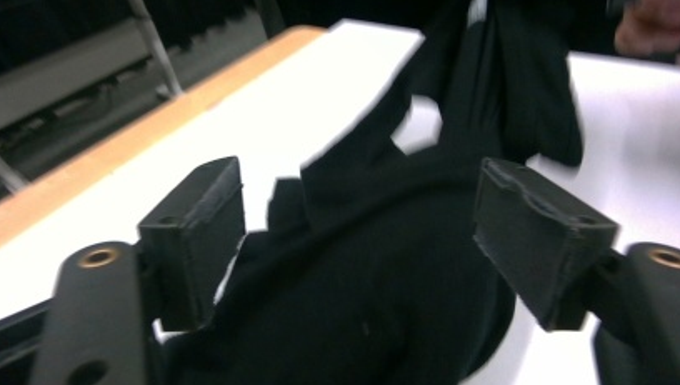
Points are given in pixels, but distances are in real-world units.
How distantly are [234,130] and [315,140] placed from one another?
0.09 meters

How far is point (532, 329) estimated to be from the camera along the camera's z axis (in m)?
0.20

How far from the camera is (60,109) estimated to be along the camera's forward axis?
68.97 inches

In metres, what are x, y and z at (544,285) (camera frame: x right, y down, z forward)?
(0.045, 0.021, 0.080)

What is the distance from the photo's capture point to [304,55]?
49.1cm

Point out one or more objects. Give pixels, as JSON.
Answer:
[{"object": "cloth", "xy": [382, 270]}]

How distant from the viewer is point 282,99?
1.352 feet

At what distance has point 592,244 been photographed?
0.07 metres

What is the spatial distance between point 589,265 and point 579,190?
23.7cm

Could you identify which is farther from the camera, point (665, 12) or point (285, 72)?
point (285, 72)

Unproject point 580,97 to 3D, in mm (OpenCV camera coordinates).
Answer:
(237, -93, 357)

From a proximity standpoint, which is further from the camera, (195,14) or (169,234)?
(195,14)

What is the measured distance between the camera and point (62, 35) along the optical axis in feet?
5.17

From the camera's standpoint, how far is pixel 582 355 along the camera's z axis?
0.19 metres

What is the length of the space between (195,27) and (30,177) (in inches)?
50.84

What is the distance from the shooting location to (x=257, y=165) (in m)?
0.33

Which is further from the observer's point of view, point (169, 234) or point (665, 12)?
point (665, 12)

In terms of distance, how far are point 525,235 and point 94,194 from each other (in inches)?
13.96
